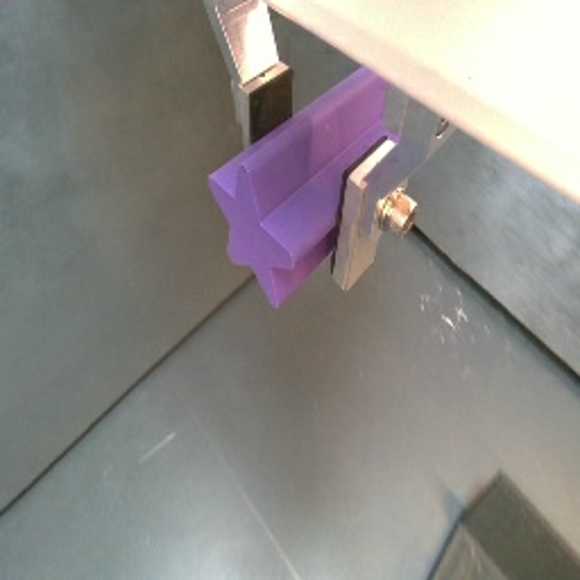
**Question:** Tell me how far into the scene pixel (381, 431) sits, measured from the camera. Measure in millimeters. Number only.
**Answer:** 280

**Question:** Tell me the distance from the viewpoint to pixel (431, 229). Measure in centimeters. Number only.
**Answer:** 35.1

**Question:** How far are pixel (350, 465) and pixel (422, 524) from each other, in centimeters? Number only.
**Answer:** 5.9

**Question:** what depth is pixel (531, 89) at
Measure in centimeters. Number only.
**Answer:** 6.0

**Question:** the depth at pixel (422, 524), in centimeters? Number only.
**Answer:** 25.4

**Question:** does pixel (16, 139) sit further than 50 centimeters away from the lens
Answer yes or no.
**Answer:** No.

